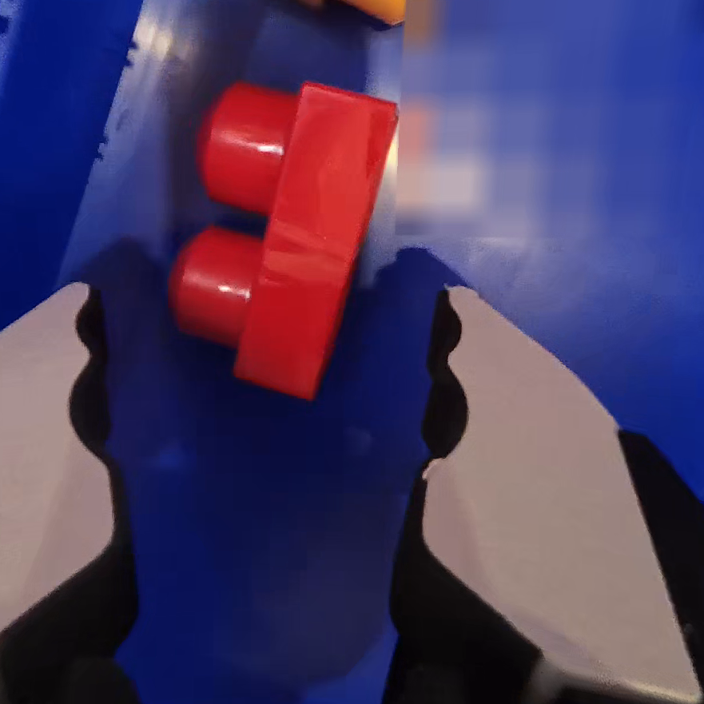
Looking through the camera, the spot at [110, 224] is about 0.158 m away.
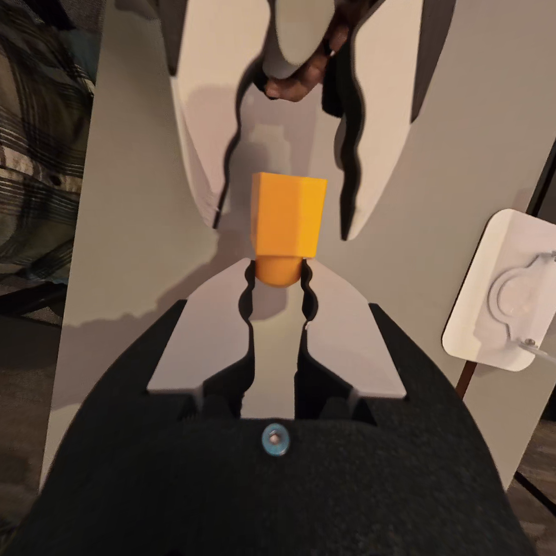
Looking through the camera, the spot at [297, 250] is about 0.116 m away.
